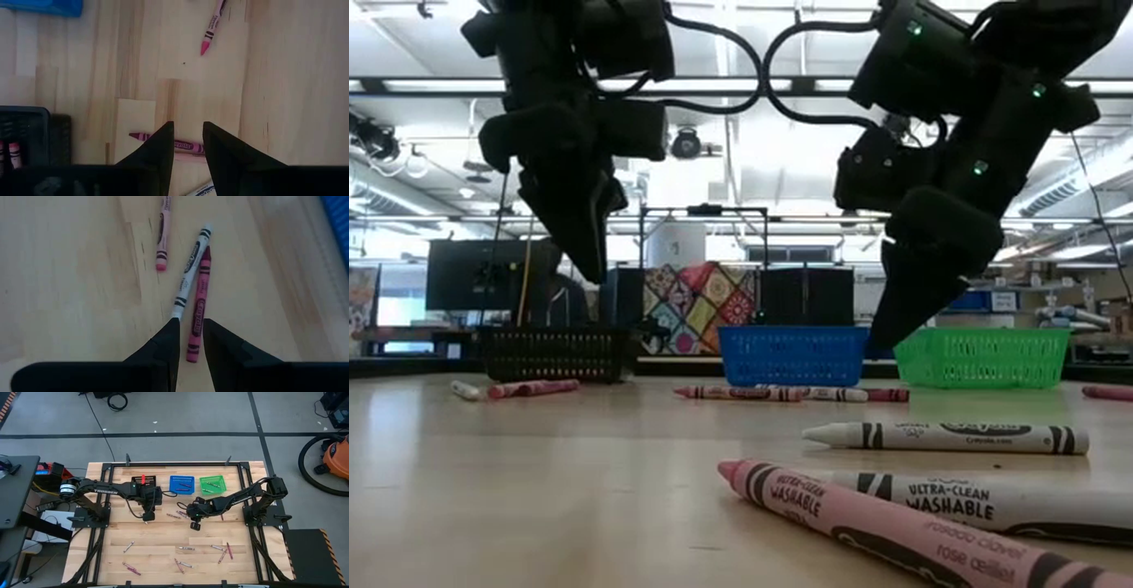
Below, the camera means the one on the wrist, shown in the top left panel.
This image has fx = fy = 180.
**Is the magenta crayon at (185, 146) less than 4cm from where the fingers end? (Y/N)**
N

